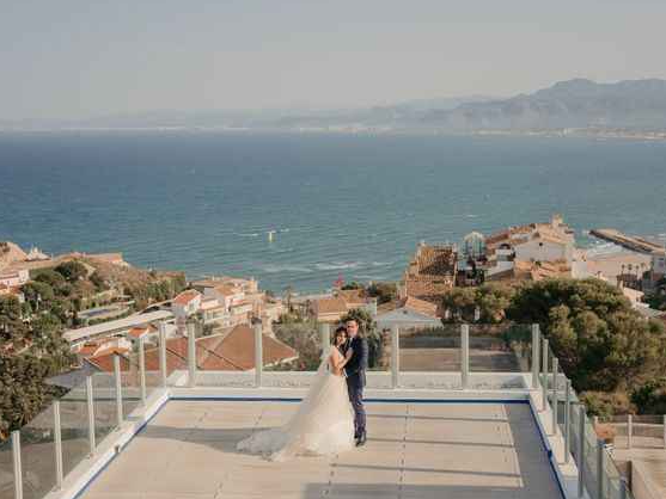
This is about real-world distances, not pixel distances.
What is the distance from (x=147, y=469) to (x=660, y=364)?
508 inches

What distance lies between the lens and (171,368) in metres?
10.1

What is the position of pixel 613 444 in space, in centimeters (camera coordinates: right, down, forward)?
(427, 297, 1398)

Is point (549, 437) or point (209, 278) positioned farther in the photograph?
point (209, 278)

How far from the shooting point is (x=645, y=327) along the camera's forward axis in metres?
18.1

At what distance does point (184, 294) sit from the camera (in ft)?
158

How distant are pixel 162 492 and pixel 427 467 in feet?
6.87

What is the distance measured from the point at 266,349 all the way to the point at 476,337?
228cm

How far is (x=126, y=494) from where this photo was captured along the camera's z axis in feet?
23.0

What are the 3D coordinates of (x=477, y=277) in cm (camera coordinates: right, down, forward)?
(723, 141, 4610)

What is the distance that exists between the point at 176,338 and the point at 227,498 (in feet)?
11.6

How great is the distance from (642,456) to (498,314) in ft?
29.5

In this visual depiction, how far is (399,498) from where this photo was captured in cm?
674

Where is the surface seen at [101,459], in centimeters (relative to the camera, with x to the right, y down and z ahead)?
(-191, 173, 761)

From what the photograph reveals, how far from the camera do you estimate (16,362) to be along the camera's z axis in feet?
93.4

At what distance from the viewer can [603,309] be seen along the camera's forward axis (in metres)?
19.9

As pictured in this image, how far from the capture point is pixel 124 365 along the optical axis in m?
8.93

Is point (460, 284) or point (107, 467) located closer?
point (107, 467)

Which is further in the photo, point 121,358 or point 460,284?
point 460,284

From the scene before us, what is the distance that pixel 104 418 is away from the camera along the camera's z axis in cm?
805

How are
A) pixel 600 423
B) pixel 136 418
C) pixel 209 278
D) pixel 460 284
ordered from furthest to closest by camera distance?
pixel 209 278 > pixel 460 284 > pixel 600 423 > pixel 136 418

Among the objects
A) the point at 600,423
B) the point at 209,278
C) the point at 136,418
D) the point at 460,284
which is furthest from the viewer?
the point at 209,278

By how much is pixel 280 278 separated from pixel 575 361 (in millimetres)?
48046
